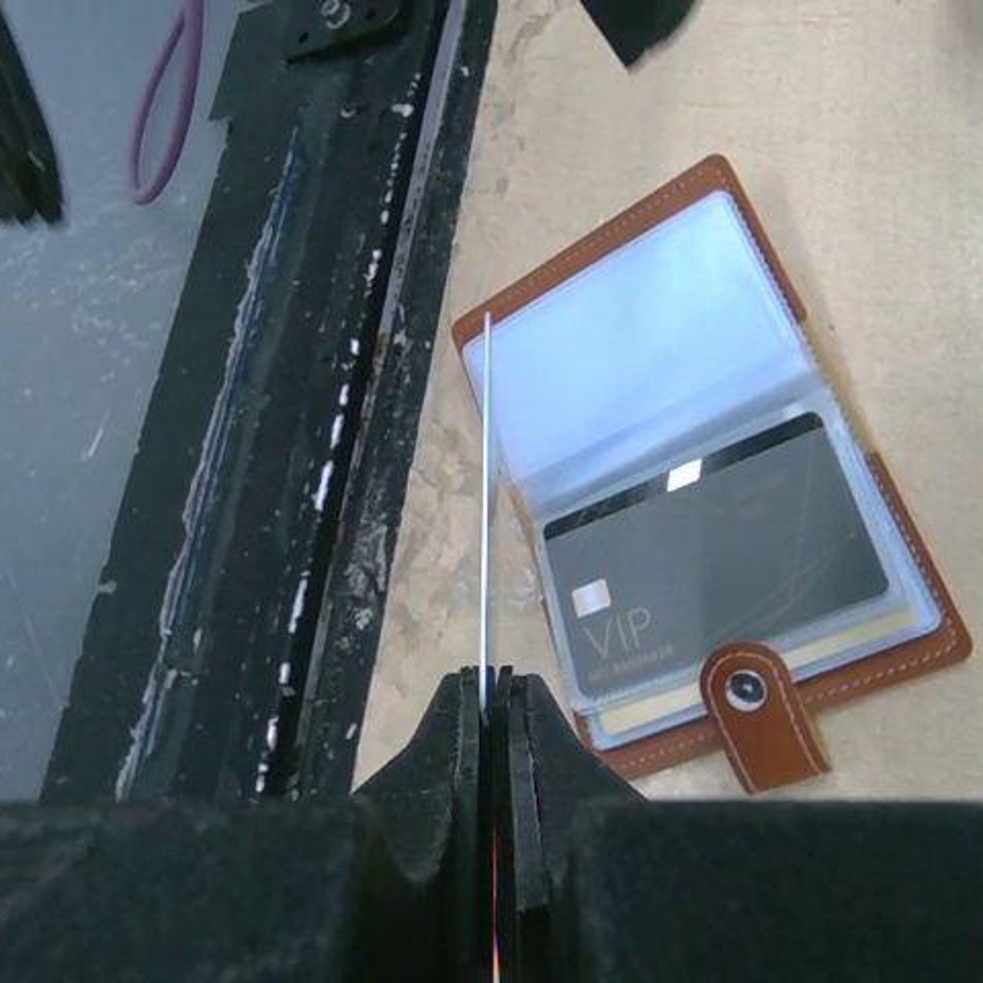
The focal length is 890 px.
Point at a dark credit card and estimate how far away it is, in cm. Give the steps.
Pixel: (719, 553)
Edges: (562, 617), (853, 501)
Span in the image = sqrt((853 - 562)**2 + (617 - 501)**2) = 313 px
Physical span ~ 8.5 cm
Depth = focal length * physical span / span in the image = 890 * 8.5 / 313 = 24.2 cm
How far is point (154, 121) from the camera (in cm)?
46.5
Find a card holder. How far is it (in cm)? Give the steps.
Pixel: (670, 408)
Edges: (535, 554), (850, 401)
Span in the image = sqrt((850 - 535)**2 + (554 - 401)**2) = 350 px
Physical span ~ 9.8 cm
Depth = focal length * physical span / span in the image = 890 * 9.8 / 350 = 24.9 cm
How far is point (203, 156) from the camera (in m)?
0.431
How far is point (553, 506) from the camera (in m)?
0.269
